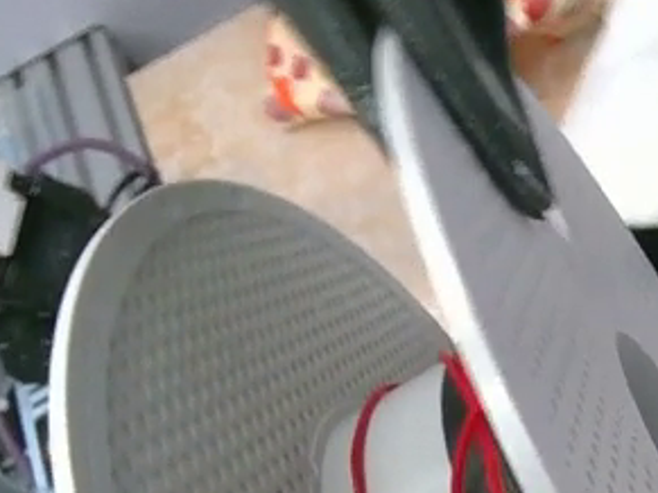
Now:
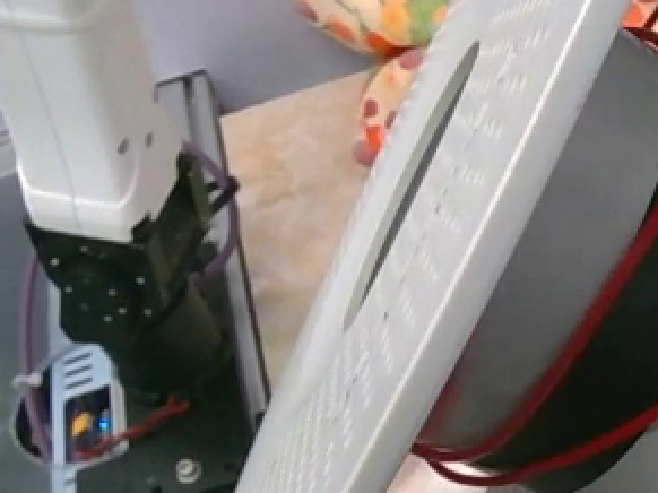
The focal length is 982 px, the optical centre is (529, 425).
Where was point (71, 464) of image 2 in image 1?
[52, 488]
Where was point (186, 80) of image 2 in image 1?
[84, 38]
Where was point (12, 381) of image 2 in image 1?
out of view
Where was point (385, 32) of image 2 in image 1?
out of view
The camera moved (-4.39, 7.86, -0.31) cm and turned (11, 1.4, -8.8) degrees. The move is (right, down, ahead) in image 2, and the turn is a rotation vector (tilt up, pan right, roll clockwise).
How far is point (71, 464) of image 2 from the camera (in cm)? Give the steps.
Match in image 1: (52, 488)
Lens distortion: small
With the camera's turn undone = (52, 488) rotated by (-11, -1.4, 8.8) degrees = (-9, 604)
Parallax in y = 604 − 464 = 140 px
Pixels from centre = 604 − 425 = 179 px
Depth = (focal length × move down − pixels from centre × move ahead) ÷ parallax = (982 × 7.86 − 179 × (-0.31)) ÷ 140 = (7718.52 − (-55.49)) ÷ 140 = 7774.01 ÷ 140 = 55.5 cm
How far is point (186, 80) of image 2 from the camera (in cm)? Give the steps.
Match in image 1: (84, 38)
Lens distortion: small
With the camera's turn undone = (84, 38) rotated by (-11, -1.4, 8.8) degrees = (130, 179)
Parallax in y = 179 − 80 = 99 px
Pixels from centre = 179 − 425 = -246 px
Depth = (focal length × move down − pixels from centre × move ahead) ÷ parallax = (982 × 7.86 − (-246) × (-0.31)) ÷ 99 = (7718.52 − 76.26) ÷ 99 = 7642.26 ÷ 99 = 77.2 cm
